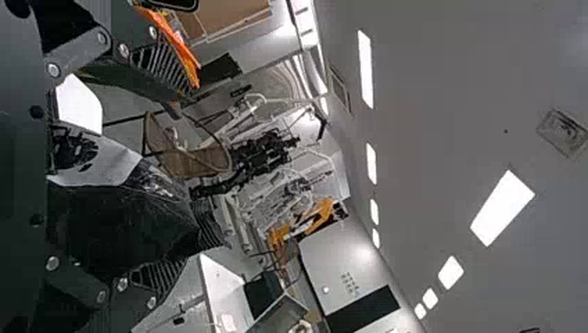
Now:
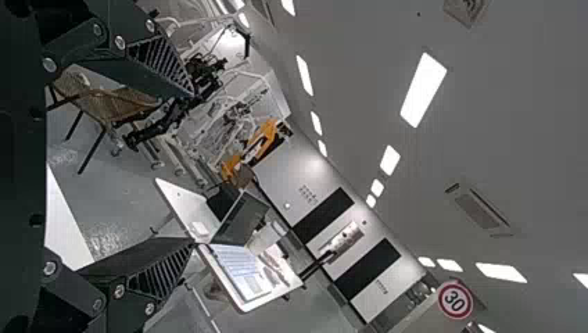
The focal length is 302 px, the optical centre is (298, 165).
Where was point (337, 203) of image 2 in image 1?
[381, 302]
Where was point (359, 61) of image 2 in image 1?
[432, 163]
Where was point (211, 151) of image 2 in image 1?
[264, 217]
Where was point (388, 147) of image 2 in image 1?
[451, 258]
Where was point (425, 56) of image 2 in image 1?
[508, 174]
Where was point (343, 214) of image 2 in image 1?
[385, 317]
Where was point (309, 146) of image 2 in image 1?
[363, 232]
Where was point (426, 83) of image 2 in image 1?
[505, 204]
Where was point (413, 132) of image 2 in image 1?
[484, 250]
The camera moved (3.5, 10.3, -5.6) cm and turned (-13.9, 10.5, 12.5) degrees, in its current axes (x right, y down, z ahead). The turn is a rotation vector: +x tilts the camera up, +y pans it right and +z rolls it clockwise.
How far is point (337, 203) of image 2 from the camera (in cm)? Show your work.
In image 1: (381, 302)
Lens distortion: small
Without the rotation = (381, 302) rotated by (13.9, -10.5, -12.5) degrees = (337, 205)
Shift in y = 205 - 203 = 2 px, too small to triangulate
Depth ≈ 908.4 cm
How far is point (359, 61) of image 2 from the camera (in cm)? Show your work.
In image 1: (432, 163)
Lens distortion: small
Without the rotation = (432, 163) rotated by (13.9, -10.5, -12.5) degrees = (363, 68)
Shift in y = 68 - 61 = 7 px, too small to triangulate
Depth ≈ 380.2 cm
